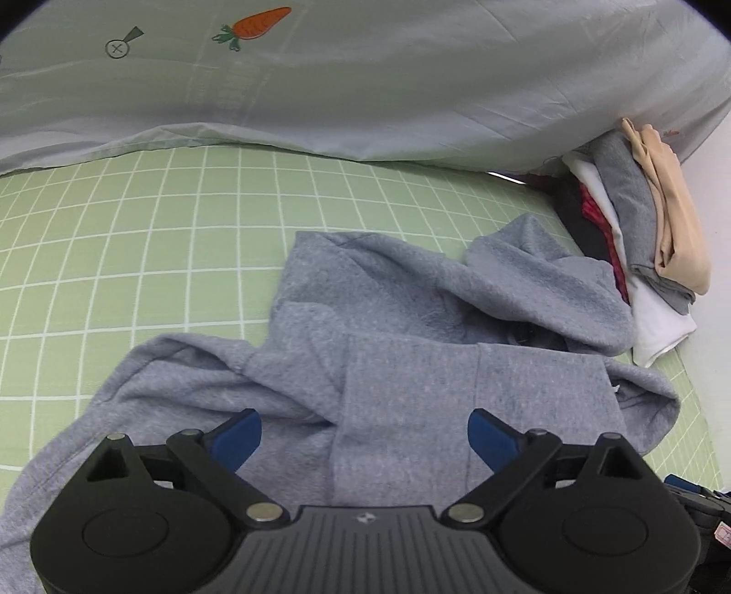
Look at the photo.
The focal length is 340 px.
Is the pale quilt at x=365, y=77 in excess of 44 cm from the lens?
A) No
B) Yes
A) No
Quick sanity check: the point at x=380, y=203 more than 50 cm out from the camera?
A) Yes
B) No
B) No
what is distance of the point at x=461, y=71 to the camera
A) 27.7 cm
B) 14.9 cm
A) 27.7 cm
Camera-to-grey fleece sweatshirt at x=411, y=365 range?
A) 19.3 cm
B) 11.8 cm
A) 19.3 cm
Please give distance of the pale quilt at x=365, y=77 from the grey fleece sweatshirt at x=411, y=365.
A) 102.2 cm
B) 54.7 cm
C) 29.3 cm
C) 29.3 cm
Depth estimate for the green sheet at x=136, y=255, please.
A) 15.4 cm
B) 22.0 cm
B) 22.0 cm
Out of the point at x=295, y=137 and the point at x=486, y=328, which one is the farther away?
A) the point at x=295, y=137
B) the point at x=486, y=328
A) the point at x=295, y=137
